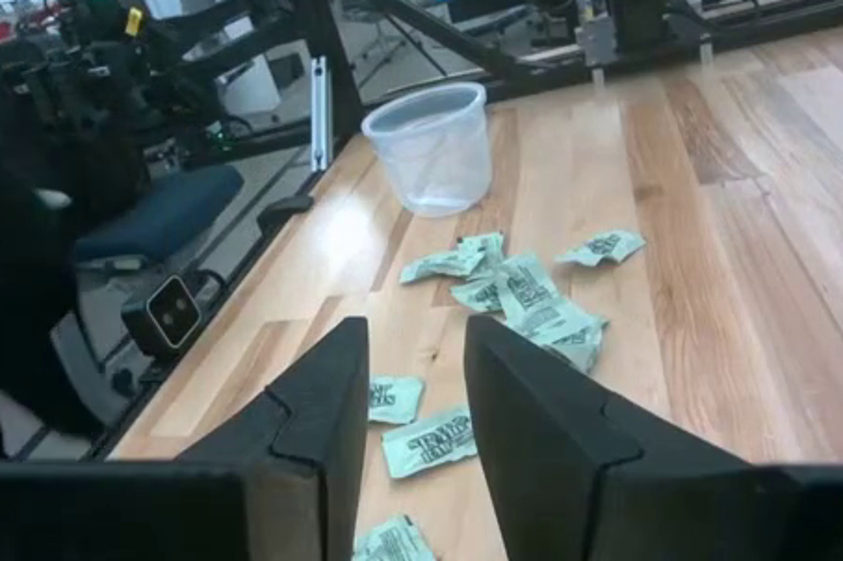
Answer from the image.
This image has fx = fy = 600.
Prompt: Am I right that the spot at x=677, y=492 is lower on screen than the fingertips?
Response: yes

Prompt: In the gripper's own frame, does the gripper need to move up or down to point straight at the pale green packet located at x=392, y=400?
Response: down

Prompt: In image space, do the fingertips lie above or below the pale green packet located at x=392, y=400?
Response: above

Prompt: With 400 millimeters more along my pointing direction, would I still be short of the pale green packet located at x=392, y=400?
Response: no

